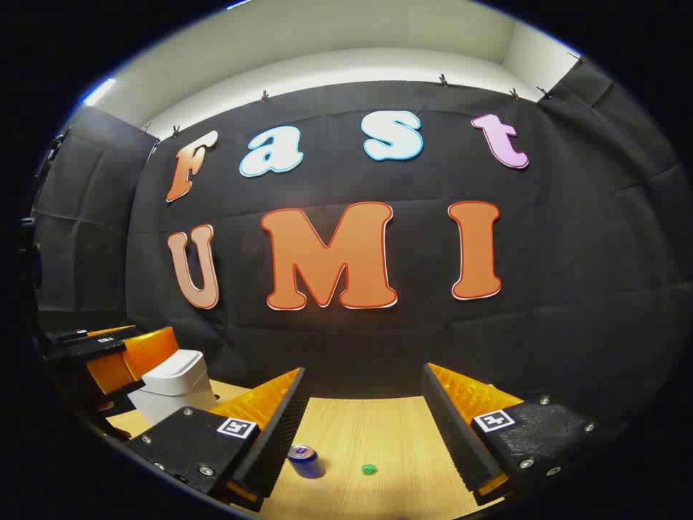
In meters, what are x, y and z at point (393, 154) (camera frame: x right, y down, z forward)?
(0.138, -0.361, 0.620)

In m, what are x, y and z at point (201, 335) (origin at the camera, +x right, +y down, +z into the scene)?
(-0.500, 0.287, 0.644)

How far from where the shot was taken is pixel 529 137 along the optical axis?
542 millimetres

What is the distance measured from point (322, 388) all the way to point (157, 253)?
0.836 meters

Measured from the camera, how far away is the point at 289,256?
0.611 m

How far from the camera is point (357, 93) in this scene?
68.6 centimetres

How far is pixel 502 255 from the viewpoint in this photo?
1.748 feet

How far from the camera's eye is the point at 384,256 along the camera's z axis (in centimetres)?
57.5

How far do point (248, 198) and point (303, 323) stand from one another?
1.524ft

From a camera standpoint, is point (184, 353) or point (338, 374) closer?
point (184, 353)

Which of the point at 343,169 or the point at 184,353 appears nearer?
the point at 184,353

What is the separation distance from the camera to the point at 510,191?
54.1 centimetres

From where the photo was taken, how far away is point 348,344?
23.05 inches

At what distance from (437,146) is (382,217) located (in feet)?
1.101

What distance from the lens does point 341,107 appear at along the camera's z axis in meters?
0.688

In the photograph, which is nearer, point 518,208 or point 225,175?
point 518,208

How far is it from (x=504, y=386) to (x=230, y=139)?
4.681 ft
